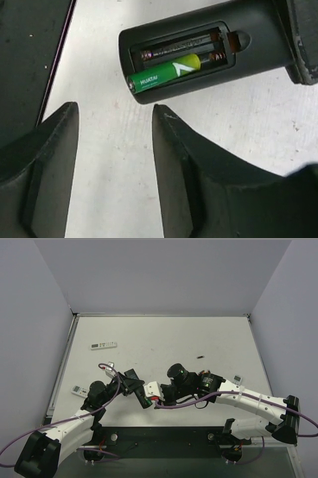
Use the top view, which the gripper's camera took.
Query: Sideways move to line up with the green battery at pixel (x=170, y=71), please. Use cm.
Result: It comes to 3.0 cm to the right.
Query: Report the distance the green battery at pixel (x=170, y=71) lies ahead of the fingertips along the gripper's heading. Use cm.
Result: 3.8 cm from the fingertips.
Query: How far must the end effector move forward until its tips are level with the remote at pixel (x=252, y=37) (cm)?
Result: About 5.5 cm, forward only.
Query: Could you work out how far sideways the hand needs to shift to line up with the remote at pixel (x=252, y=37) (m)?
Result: Roughly 0.077 m to the right for the remote at pixel (x=252, y=37).
